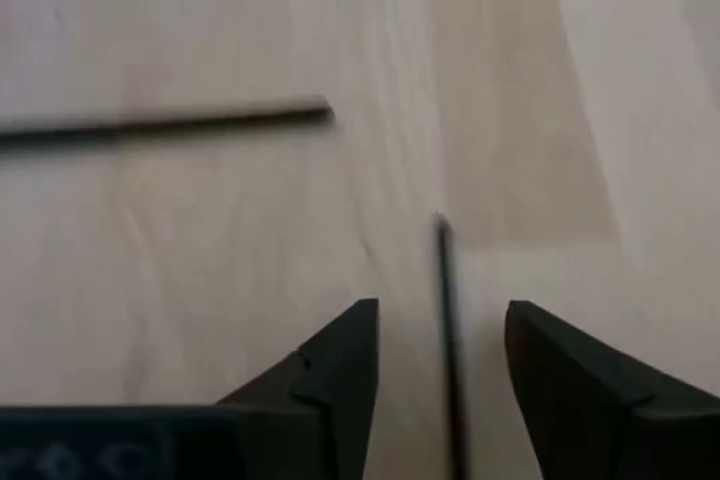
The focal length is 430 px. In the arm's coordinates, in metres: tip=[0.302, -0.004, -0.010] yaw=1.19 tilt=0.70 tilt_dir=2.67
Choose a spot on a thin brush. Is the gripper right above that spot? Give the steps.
Thin brush: at (446, 307)
Going straight down, the gripper lands at: (438, 319)
Offset right in the picture ≈ 0.002 m
Offset up in the picture ≈ 0.003 m
Picture right, in the arm's axes = (cos(yaw), sin(yaw)) = (cos(1.19), sin(1.19)) = (0.372, 0.928)
Picture up, in the arm's axes = (-sin(yaw), cos(yaw)) = (-0.928, 0.372)
Move = offset right × picture right + offset up × picture up = 0.002 × (0.372, 0.928) + 0.003 × (-0.928, 0.372) = (-0.002, 0.003) m
Goal = tip + move = (0.302, -0.004) + (-0.002, 0.003) = (0.300, -0.001) m
Distance to move = √((-0.002)² + 0.003²) = 0.004 m
Lined up (within 0.02 m)? 0.004 < 0.02, so yes
